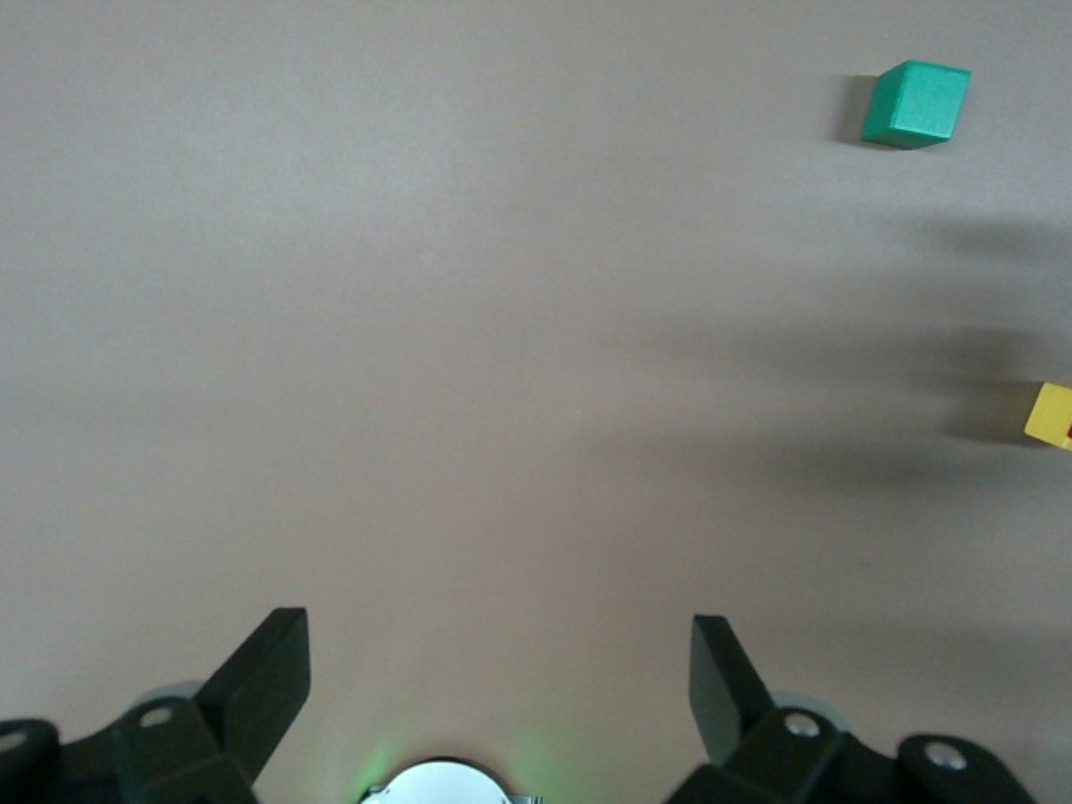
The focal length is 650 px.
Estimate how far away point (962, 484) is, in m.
0.605
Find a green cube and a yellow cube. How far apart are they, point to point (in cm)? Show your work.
Green cube: at (917, 99), depth ≈ 48.2 cm
Yellow cube: at (1047, 426), depth ≈ 57.1 cm
Difference in the image plane ≈ 29.9 cm
Depth difference = 57.1 − 48.2 = 8.9 cm
Straight-line distance = √(difference in the image plane² + depth difference²) = √(29.9² + 8.9²) = 31.2 cm
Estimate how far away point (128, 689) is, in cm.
68.7
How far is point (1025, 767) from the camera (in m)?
0.673
